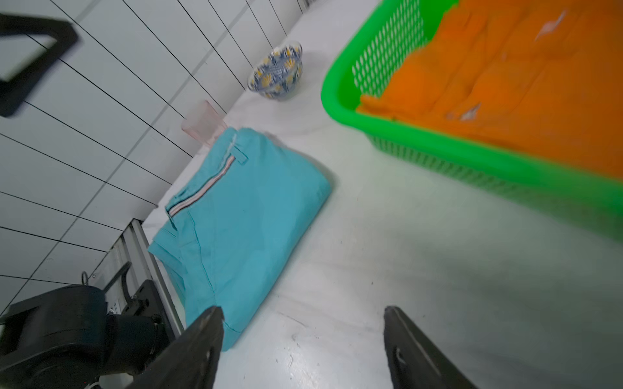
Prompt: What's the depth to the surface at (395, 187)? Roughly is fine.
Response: 246 millimeters

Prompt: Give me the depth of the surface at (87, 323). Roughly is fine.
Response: 216 millimeters

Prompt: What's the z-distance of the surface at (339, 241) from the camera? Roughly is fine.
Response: 249 millimeters

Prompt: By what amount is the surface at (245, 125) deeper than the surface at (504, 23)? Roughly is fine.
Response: 212 millimeters

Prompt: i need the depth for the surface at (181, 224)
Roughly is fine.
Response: 371 millimeters

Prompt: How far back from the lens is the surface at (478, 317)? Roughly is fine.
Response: 169 millimeters

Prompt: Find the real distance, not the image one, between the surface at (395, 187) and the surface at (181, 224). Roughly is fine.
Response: 341 millimeters

